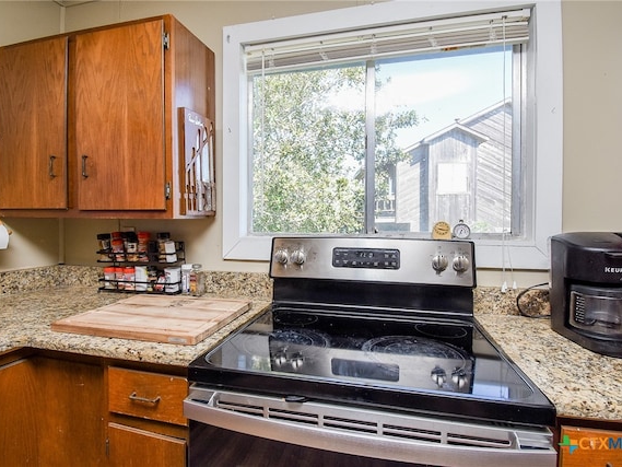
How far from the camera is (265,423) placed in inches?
29.0

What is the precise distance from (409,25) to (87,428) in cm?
179

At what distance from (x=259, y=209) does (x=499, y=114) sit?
109cm

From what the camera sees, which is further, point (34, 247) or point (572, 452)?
point (34, 247)

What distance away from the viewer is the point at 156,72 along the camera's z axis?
4.09 feet

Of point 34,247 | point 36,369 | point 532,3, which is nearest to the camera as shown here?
point 36,369

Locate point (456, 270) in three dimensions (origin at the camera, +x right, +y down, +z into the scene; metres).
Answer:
(0.51, 0.13, 1.21)

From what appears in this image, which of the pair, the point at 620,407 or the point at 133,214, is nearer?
the point at 620,407

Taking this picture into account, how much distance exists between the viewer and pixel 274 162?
160cm

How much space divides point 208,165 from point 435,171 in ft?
3.18

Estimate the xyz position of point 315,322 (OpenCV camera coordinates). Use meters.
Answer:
(0.01, 0.31, 1.21)

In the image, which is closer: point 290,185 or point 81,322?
point 81,322

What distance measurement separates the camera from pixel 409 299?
1.28m

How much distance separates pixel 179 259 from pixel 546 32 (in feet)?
5.64

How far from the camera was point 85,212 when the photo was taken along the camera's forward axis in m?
1.36

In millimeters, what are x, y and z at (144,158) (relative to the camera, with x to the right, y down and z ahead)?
(-624, -283, 1263)

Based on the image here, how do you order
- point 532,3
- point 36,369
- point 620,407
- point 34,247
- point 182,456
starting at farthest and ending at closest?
point 34,247, point 532,3, point 36,369, point 182,456, point 620,407

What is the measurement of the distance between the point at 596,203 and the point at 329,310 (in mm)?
1021

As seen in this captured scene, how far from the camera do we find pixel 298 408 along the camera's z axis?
735mm

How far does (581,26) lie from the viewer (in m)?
1.23

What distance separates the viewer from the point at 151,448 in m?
0.89

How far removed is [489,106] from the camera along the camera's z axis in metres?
1.41

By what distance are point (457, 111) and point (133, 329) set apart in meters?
1.44
